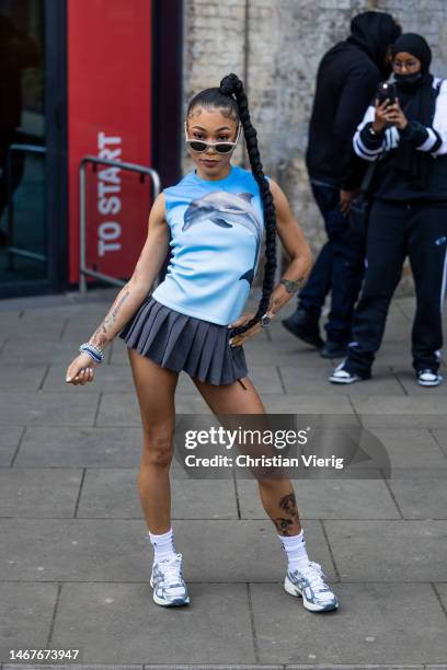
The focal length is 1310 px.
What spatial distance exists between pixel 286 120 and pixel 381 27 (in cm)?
191

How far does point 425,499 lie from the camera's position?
17.6 feet

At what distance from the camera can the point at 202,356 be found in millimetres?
4145

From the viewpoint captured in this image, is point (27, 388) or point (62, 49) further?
point (62, 49)

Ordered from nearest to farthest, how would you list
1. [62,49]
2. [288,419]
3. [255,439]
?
[255,439], [288,419], [62,49]

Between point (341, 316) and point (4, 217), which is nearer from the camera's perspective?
point (341, 316)

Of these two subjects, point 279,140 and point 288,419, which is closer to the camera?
point 288,419

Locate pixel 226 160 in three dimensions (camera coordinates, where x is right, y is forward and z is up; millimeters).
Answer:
(9, 4090, 546)

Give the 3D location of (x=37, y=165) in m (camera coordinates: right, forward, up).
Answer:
(-1.31, 9.23, 1.19)

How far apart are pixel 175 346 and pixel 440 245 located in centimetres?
305

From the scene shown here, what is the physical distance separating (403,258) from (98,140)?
10.0ft

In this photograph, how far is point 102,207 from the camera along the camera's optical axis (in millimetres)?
9297

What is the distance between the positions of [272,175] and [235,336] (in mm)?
5228

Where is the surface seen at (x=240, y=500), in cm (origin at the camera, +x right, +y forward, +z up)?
(7, 534, -68)

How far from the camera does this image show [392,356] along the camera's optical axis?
7750 millimetres

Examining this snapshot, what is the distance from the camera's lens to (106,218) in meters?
9.34

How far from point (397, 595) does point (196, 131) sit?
67.2 inches

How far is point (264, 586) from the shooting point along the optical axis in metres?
4.52

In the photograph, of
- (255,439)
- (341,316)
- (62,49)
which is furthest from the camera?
(62,49)

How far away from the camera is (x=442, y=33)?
934 cm

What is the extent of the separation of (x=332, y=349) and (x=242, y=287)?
11.7 ft

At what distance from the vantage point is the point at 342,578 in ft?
15.1

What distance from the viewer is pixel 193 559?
474 cm
